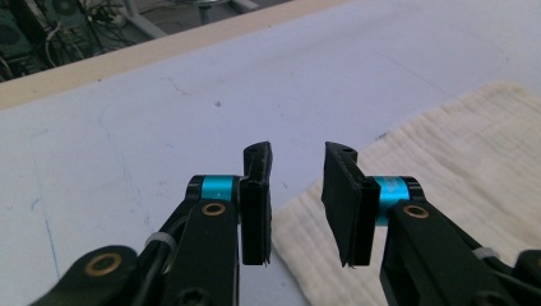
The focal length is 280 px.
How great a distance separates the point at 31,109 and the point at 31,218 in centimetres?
11.5

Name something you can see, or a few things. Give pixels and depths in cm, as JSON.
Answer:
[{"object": "cloth", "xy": [448, 167], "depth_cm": 21.3}]

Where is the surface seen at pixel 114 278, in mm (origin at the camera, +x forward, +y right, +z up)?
(53, -30, -24)

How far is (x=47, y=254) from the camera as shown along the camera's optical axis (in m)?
0.16

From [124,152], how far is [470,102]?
31.3 cm

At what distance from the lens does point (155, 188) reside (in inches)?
7.63

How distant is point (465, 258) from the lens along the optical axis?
5.6 cm

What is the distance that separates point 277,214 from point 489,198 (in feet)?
0.50

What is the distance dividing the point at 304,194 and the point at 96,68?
247mm

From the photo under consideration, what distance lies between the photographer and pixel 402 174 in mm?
208

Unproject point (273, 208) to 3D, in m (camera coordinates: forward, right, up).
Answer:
(0.187, 0.002, -0.037)

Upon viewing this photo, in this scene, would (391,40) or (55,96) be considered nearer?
(55,96)

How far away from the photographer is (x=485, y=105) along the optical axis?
0.861 ft

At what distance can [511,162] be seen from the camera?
21.9 centimetres

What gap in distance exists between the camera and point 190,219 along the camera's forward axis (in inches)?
2.68

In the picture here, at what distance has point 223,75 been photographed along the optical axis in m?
0.28

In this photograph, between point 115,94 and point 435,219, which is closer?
point 435,219
